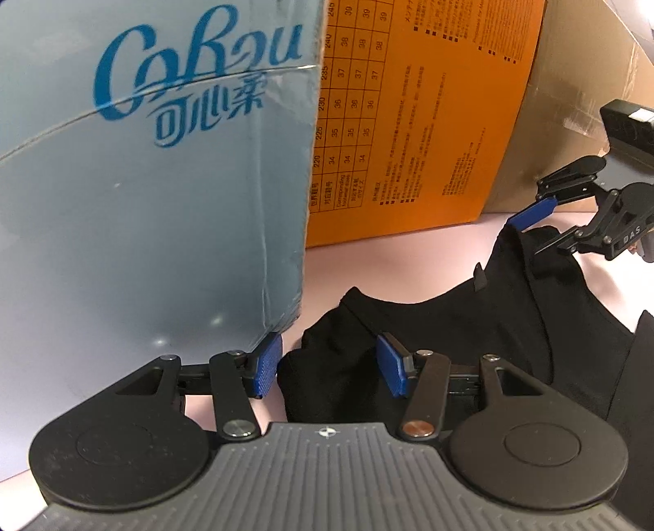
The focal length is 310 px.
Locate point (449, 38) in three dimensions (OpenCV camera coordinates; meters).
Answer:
(0.070, -0.136, 0.126)

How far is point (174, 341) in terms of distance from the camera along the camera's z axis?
0.419ft

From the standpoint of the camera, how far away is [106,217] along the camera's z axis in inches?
2.85

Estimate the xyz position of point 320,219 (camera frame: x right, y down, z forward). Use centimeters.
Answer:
(-0.4, -3.7, 20.2)

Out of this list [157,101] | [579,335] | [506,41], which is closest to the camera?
[157,101]

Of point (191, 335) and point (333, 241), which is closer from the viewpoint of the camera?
point (191, 335)

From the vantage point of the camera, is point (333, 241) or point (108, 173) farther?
point (333, 241)

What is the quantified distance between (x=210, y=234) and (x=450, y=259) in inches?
8.18

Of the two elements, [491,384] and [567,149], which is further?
[567,149]

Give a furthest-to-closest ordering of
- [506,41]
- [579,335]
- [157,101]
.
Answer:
[579,335]
[506,41]
[157,101]

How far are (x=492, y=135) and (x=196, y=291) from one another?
22.1 cm

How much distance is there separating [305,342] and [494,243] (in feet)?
0.666

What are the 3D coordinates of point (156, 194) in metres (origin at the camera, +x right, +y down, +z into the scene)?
(-0.050, -0.024, 0.078)

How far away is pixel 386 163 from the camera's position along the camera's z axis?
18.4cm

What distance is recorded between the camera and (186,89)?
6.2 cm

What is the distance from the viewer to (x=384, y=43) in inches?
4.84

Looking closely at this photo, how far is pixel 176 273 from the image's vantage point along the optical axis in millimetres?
104

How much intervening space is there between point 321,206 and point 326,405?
0.120 metres

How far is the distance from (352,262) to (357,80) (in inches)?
5.25

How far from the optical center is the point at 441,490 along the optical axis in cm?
4.3

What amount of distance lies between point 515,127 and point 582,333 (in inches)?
7.44

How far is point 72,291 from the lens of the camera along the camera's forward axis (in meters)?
0.079

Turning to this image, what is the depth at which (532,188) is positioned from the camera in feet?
0.834
